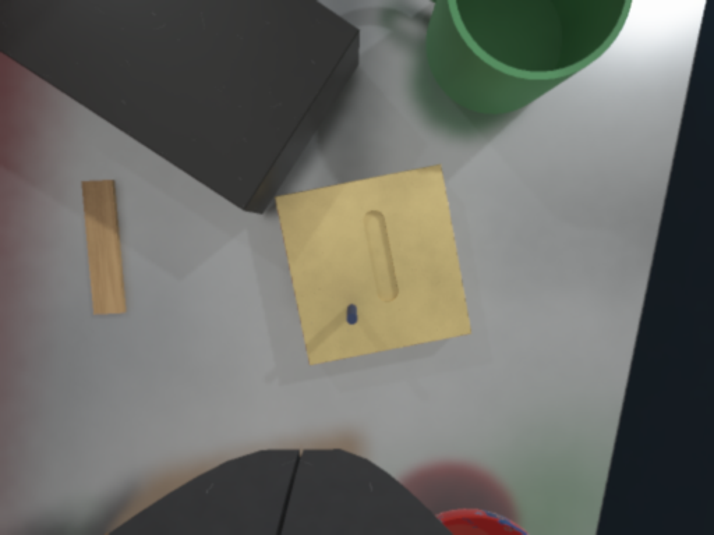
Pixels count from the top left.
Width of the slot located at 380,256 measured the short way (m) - 0.014 meters
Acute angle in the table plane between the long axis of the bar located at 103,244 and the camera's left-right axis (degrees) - 87 degrees
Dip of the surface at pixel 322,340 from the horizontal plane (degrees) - 0 degrees
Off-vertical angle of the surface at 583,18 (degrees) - 1 degree
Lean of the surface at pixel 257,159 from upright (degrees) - 90 degrees
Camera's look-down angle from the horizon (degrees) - 86 degrees
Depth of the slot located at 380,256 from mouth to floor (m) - 0.004 meters
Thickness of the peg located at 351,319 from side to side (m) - 0.006 meters
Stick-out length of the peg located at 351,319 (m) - 0.038 meters
